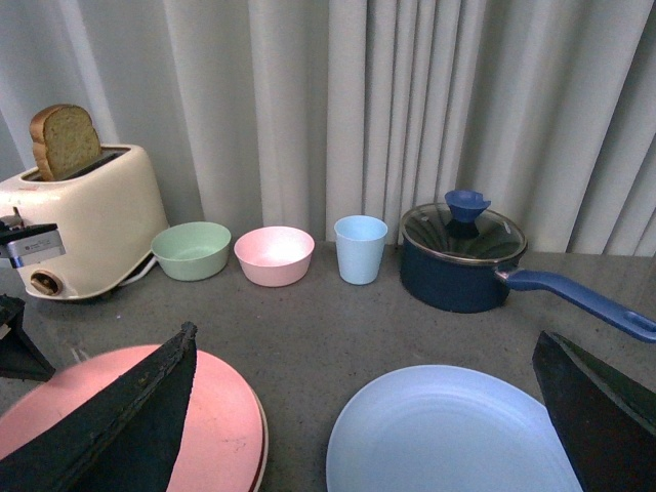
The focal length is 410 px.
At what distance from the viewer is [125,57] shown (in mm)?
607

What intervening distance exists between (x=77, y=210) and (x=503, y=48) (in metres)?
0.598

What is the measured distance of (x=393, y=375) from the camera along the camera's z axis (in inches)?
16.33

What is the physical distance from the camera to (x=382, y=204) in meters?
0.665

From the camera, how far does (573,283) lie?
44.6 centimetres

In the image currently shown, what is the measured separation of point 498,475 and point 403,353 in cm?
16.5

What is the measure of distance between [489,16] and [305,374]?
0.502 meters

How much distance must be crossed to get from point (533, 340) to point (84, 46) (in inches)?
28.69

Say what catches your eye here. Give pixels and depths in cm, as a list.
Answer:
- pink plate (206, 431): 37.3 cm
- light blue plate (450, 437): 37.9 cm

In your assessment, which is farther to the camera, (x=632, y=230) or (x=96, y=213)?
(x=632, y=230)

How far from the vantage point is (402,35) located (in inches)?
20.51

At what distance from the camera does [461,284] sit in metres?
0.524

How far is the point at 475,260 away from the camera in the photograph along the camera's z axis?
1.644 feet

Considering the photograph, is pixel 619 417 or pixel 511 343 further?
pixel 511 343

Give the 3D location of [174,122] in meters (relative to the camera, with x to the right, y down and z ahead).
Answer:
(-0.249, -0.208, 0.657)

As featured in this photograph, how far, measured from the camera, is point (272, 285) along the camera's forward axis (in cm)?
59.6

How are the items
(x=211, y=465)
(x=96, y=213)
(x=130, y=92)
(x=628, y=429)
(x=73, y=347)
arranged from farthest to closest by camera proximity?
(x=130, y=92) > (x=96, y=213) > (x=73, y=347) > (x=211, y=465) > (x=628, y=429)

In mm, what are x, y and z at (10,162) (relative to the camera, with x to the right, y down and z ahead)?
(-540, -151, 687)
